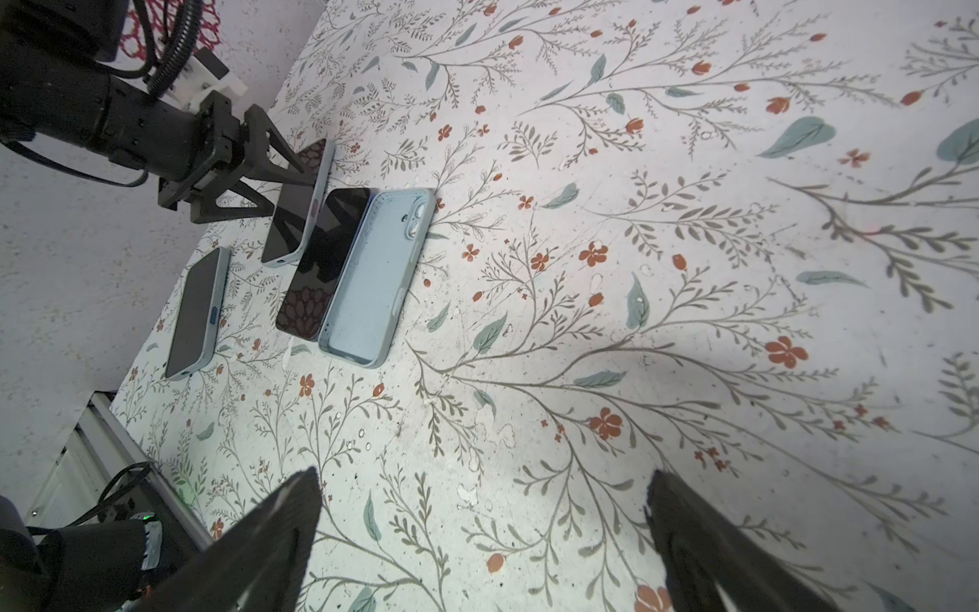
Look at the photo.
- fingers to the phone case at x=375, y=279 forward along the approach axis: 216 millimetres
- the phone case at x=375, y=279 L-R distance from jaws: 95 millimetres to the left
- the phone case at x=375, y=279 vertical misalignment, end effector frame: 35 millimetres down
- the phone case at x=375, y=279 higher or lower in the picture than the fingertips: higher
